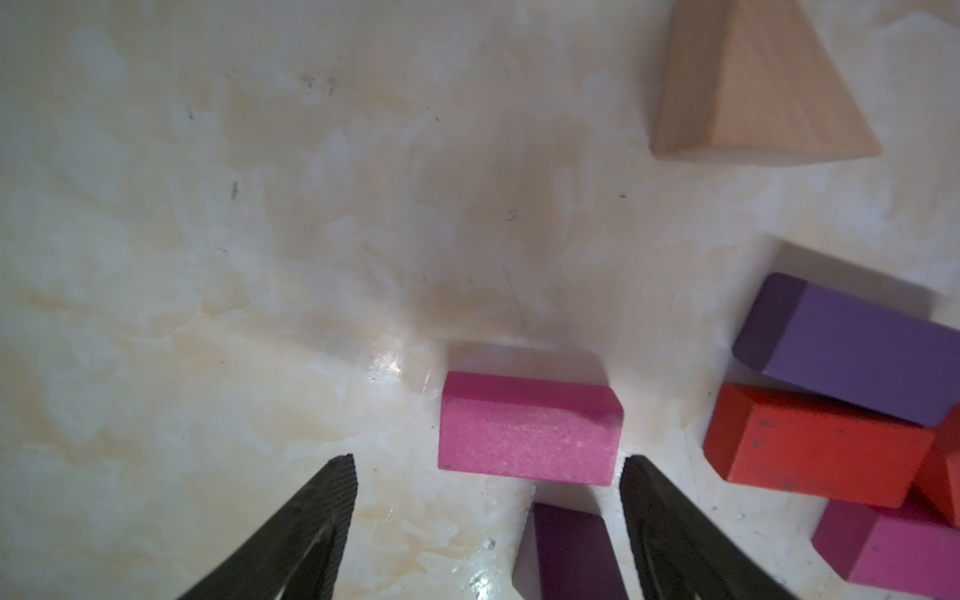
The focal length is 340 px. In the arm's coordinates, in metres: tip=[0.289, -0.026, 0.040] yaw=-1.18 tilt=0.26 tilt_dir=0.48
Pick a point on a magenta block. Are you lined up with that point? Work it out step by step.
Magenta block: pixel (518, 428)
Spot straight below the gripper: (483, 438)
Error right in the image ≈ 0.011 m
Error up in the image ≈ 0.004 m
Image right, in the arm's axes = (cos(yaw), sin(yaw)) = (cos(-1.18), sin(-1.18)) = (0.381, -0.925)
Image up, in the arm's axes = (-sin(yaw), cos(yaw)) = (0.925, 0.381)
Move = error right × image right + error up × image up = 0.011 × (0.381, -0.925) + 0.004 × (0.925, 0.381) = (0.008, -0.009) m
New position = tip + move = (0.289, -0.026) + (0.008, -0.009) = (0.297, -0.035) m
Length of the move = √(0.008² + (-0.009)²) = 0.012 m
Lined up (within 0.02 m)? 0.012 < 0.02, so yes
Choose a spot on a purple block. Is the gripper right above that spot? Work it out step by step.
Purple block: pixel (821, 340)
Spot straight below the gripper: (483, 438)
Error right in the image ≈ 0.104 m
Error up in the image ≈ 0.033 m
Image right, in the arm's axes = (cos(yaw), sin(yaw)) = (cos(-1.18), sin(-1.18)) = (0.381, -0.925)
Image up, in the arm's axes = (-sin(yaw), cos(yaw)) = (0.925, 0.381)
Move = error right × image right + error up × image up = 0.104 × (0.381, -0.925) + 0.033 × (0.925, 0.381) = (0.070, -0.084) m
New position = tip + move = (0.289, -0.026) + (0.070, -0.084) = (0.359, -0.110) m
Length of the move = √(0.070² + (-0.084)²) = 0.109 m
Lined up (within 0.02 m)? 0.109 ≥ 0.02, so no
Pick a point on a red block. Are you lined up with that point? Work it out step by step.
Red block: pixel (785, 440)
Spot straight below the gripper: (483, 438)
Error right in the image ≈ 0.100 m
Error up in the image ≈ 0.000 m
Image right, in the arm's axes = (cos(yaw), sin(yaw)) = (cos(-1.18), sin(-1.18)) = (0.381, -0.925)
Image up, in the arm's axes = (-sin(yaw), cos(yaw)) = (0.925, 0.381)
Move = error right × image right + error up × image up = 0.100 × (0.381, -0.925) + 0.000 × (0.925, 0.381) = (0.038, -0.093) m
New position = tip + move = (0.289, -0.026) + (0.038, -0.093) = (0.327, -0.119) m
Length of the move = √(0.038² + (-0.093)²) = 0.100 m
Lined up (within 0.02 m)? 0.100 ≥ 0.02, so no
